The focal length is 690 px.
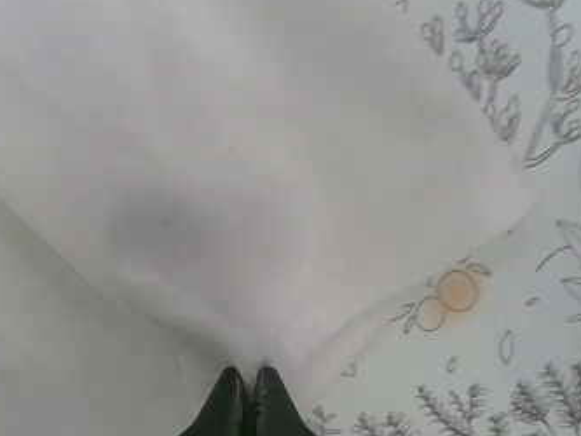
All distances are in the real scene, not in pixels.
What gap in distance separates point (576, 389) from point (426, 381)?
49mm

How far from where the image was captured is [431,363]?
194mm

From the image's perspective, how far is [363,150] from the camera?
0.586 feet

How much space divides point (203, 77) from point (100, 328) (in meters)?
0.067

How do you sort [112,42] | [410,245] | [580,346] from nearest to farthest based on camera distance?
1. [112,42]
2. [410,245]
3. [580,346]

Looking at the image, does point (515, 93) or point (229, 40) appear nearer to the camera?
point (229, 40)

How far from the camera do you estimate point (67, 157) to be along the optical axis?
16.0cm

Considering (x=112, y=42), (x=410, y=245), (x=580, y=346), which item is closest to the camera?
(x=112, y=42)

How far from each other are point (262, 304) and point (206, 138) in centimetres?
4.2

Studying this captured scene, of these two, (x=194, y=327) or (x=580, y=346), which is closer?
(x=194, y=327)

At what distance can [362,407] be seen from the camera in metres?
0.191

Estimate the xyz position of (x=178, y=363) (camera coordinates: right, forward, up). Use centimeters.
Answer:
(-2.9, 17.6, -3.8)

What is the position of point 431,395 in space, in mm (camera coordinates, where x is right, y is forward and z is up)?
(41, 195, -51)

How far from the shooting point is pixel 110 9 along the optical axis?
0.161 metres

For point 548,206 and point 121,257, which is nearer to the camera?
point 121,257

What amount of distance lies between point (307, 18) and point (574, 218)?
3.72 inches

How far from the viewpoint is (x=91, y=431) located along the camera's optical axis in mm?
174

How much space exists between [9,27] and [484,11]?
0.117 meters

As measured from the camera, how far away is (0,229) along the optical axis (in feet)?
0.534

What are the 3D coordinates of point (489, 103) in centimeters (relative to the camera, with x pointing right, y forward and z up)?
(5.2, 18.8, 3.0)

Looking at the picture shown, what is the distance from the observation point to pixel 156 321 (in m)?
0.169

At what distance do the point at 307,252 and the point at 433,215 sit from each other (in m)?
0.035

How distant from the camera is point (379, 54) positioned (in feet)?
0.578
